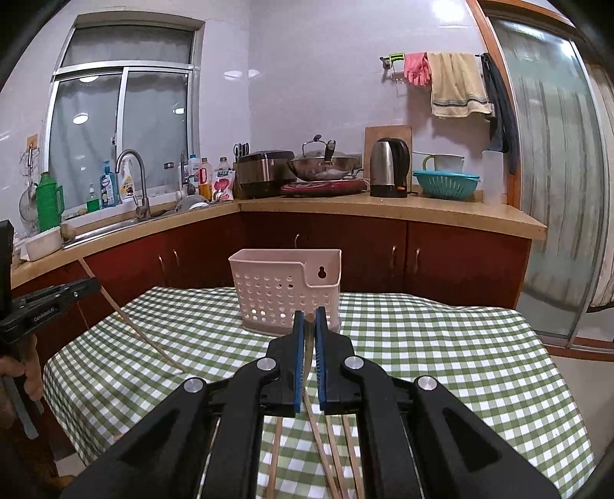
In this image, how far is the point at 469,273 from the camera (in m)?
0.538

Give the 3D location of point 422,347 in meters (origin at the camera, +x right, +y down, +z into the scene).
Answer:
(0.191, 0.148, 0.343)

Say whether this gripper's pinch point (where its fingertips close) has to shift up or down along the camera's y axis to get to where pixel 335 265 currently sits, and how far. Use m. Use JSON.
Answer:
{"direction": "up", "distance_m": 0.025}

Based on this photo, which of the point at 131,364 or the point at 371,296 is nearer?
the point at 131,364

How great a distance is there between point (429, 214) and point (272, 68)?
5.236 feet

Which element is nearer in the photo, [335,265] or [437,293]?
[335,265]

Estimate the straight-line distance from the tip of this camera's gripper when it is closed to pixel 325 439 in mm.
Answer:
189

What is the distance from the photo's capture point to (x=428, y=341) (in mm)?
355

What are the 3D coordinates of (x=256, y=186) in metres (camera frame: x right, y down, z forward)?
(-0.249, -0.349, 1.082)

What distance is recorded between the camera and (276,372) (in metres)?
0.073

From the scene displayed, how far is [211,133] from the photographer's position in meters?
1.362

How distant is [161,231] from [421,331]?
0.840 meters

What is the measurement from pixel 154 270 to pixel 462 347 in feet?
3.020

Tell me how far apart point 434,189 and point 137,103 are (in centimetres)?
184.3

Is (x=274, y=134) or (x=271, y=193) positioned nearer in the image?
(x=271, y=193)

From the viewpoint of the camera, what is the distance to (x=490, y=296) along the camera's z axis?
511mm

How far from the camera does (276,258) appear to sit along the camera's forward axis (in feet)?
1.388

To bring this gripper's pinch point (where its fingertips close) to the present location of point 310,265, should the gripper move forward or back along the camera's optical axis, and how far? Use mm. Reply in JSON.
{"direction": "forward", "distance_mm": 283}

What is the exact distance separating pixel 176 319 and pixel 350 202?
0.576 meters

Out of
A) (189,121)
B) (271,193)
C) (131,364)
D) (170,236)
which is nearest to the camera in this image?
(131,364)

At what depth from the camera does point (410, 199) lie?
74.9cm

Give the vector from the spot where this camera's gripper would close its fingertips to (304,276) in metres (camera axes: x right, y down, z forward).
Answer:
(-0.007, -0.009, 0.227)

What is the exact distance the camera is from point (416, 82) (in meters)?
0.758

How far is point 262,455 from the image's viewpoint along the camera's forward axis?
0.189 meters

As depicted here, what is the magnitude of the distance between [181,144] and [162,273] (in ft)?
3.720

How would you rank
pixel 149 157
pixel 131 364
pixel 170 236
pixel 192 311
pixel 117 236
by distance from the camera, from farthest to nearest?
pixel 149 157
pixel 170 236
pixel 117 236
pixel 192 311
pixel 131 364

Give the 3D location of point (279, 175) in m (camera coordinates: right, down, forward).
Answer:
(-0.144, -0.406, 1.103)
